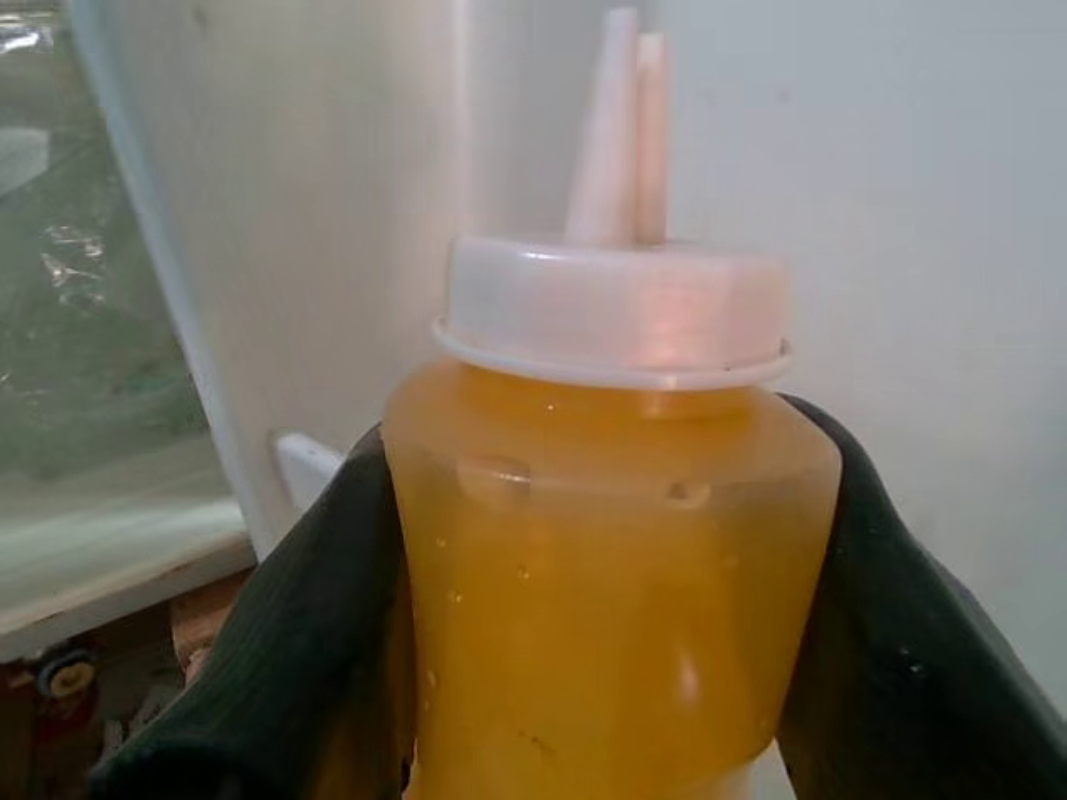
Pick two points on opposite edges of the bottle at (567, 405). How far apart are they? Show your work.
Real size ≈ 4.0 cm
Opposite edges: (389, 405), (786, 405)
Size in pixels = 786 - 389 = 397 px
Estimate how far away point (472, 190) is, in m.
0.19
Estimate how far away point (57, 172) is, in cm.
30.3
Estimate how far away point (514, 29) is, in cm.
17.3
